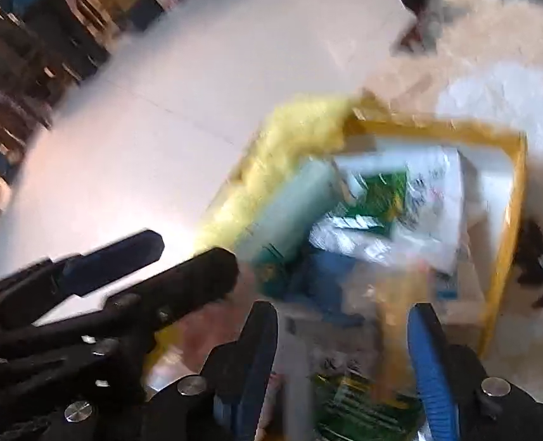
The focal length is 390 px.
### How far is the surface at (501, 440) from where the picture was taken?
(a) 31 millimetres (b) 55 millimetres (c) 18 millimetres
(b)

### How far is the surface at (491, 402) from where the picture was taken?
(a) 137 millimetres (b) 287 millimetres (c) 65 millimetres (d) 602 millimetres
(c)

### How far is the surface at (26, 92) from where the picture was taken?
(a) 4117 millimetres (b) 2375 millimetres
(b)

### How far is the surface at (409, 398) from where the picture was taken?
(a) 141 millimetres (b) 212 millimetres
(a)

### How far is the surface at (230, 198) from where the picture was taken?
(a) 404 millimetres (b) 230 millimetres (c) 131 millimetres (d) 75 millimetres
(b)

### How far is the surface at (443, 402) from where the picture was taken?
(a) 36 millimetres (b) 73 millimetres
(b)

